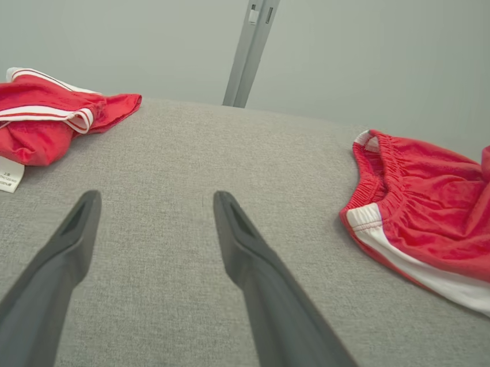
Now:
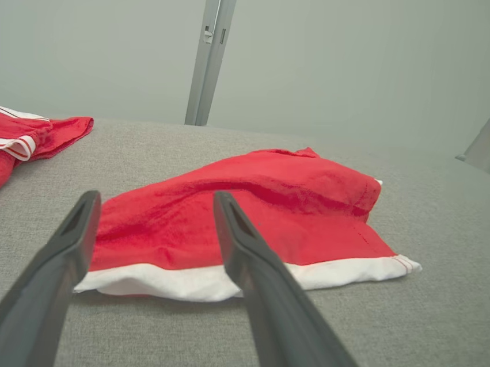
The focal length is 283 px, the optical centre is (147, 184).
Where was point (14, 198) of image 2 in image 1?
[73, 169]
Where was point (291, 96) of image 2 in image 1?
[337, 82]
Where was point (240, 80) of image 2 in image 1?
[284, 63]
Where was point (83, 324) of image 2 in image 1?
[151, 291]
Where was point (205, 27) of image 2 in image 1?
[252, 6]
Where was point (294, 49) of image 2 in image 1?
[345, 32]
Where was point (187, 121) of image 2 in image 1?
[225, 103]
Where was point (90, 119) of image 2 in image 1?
[139, 97]
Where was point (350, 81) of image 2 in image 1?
[402, 68]
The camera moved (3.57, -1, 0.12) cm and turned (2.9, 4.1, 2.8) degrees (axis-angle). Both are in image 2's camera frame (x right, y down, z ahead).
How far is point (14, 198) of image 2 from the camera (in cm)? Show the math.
In image 1: (73, 169)
Lens distortion: small
Corrected for the turn = (73, 169) rotated by (-2.9, -4.1, -2.8) degrees = (51, 187)
Parallax in x = 51 - 14 = 37 px
Pixels from centre = 51 - 147 = -96 px
Depth = (focal length × move right - pixels from centre × move ahead) / parallax = (283 × 3.57 - (-96) × 0.12) / 37 = (1010.31 - (-11.52)) / 37 = 1021.83 / 37 = 27.6 cm
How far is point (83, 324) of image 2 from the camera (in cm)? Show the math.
In image 1: (151, 291)
Lens distortion: small
Corrected for the turn = (151, 291) rotated by (-2.9, -4.1, -2.8) degrees = (136, 308)
Parallax in x = 136 - 83 = 53 px
Pixels from centre = 136 - 147 = -11 px
Depth = (focal length × move right - pixels from centre × move ahead) / parallax = (283 × 3.57 - (-11) × 0.12) / 53 = (1010.31 - (-1.32)) / 53 = 1011.63 / 53 = 19.1 cm
